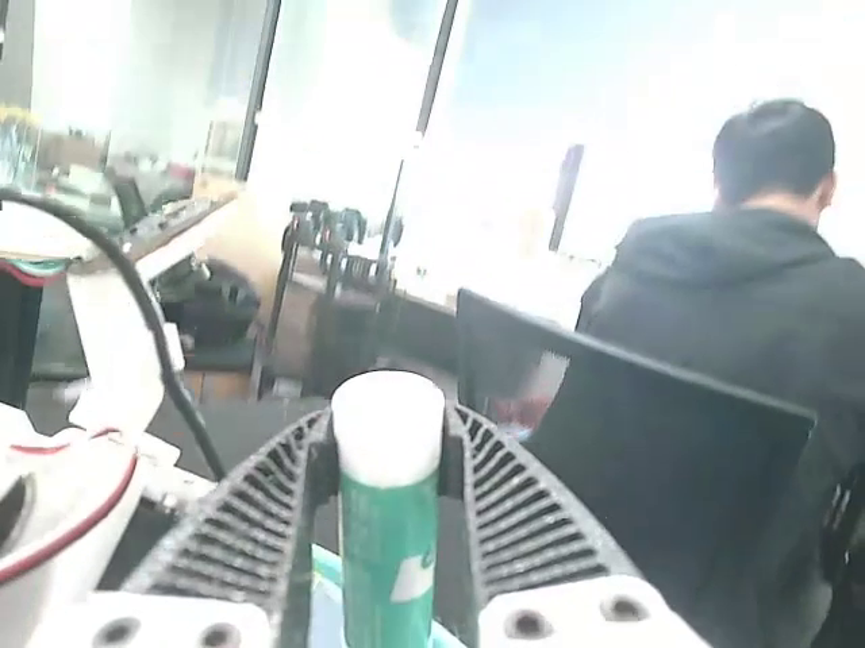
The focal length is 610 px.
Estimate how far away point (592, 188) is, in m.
2.36
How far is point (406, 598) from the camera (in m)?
0.13
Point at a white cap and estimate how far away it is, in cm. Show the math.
Pixel: (395, 459)
Edges: (387, 371), (387, 486)
Span in the image = 486 - 371 = 115 px
Physical span ~ 2.3 cm
Distance from the camera = focal length * physical span / span in the image = 610 * 2.3 / 115 = 12.2 cm
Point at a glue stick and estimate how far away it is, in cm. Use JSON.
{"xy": [380, 438], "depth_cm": 11.7}
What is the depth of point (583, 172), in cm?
239.3
